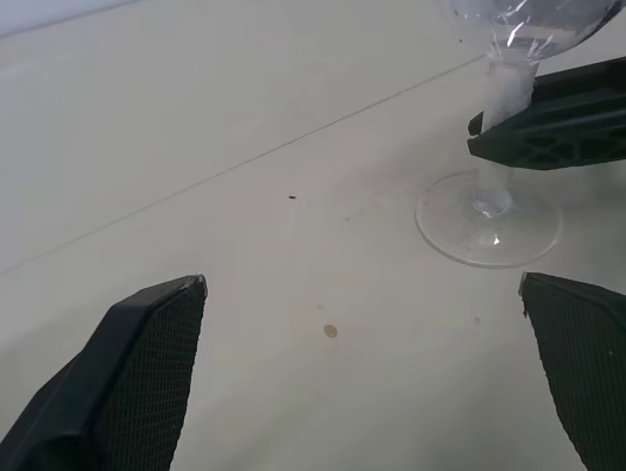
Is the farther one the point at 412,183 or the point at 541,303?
the point at 412,183

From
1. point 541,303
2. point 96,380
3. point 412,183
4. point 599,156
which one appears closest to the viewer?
point 96,380

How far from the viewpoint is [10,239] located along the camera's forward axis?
256 mm

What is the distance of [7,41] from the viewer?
48.9 centimetres

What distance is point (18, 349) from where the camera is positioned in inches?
7.82

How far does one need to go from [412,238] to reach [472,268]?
0.104ft

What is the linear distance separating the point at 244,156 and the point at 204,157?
25 millimetres

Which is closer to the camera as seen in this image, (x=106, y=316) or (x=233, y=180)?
(x=106, y=316)

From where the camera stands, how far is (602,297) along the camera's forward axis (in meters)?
0.076

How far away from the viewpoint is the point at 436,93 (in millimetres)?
321

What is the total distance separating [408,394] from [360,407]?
17 millimetres

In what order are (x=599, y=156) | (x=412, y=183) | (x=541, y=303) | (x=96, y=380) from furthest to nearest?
(x=412, y=183) → (x=599, y=156) → (x=541, y=303) → (x=96, y=380)

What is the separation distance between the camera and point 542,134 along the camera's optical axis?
0.171 meters

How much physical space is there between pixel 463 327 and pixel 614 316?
0.114 metres

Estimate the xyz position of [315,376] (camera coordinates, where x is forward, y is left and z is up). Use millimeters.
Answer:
(174, -1, -53)

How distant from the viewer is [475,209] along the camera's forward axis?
22.9 centimetres

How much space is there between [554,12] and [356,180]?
135 millimetres

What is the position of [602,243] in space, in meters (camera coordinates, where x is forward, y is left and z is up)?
(0.203, -0.129, -0.003)

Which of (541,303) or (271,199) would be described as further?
(271,199)

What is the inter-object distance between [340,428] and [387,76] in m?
0.269

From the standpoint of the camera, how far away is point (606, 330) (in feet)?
0.237

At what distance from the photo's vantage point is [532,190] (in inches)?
9.22

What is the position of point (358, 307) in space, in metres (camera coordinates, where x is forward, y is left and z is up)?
(0.196, -0.019, -0.030)
